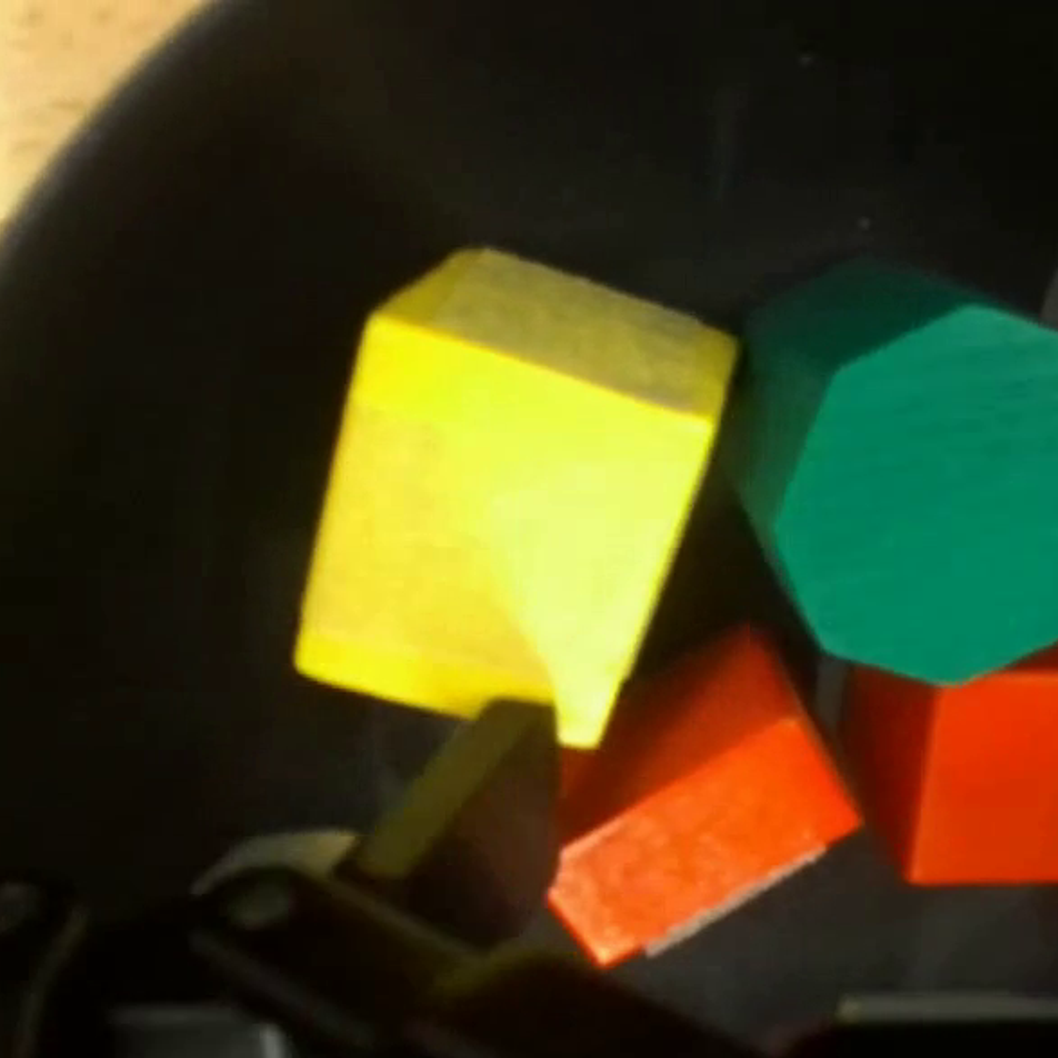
Input: How far away from the viewer does the yellow block @ column 539, row 390 sit? (Unit: cm) Digits only.
Output: 12.3
Input: How far away from the viewer does the boxy red block @ column 1019, row 768 sit? (Unit: cm) Digits only.
Output: 14.9
Input: How far away from the viewer does the green block @ column 939, row 471 sit? (Unit: cm) Digits only.
Output: 12.8
Input: Give an estimate of the overall length of the yellow block @ column 539, row 390. (Unit: cm) Digits only.
Output: 4.9
Input: Is the yellow block @ column 539, row 390's width under 5 centimetres? (Y/N)
Output: Y.
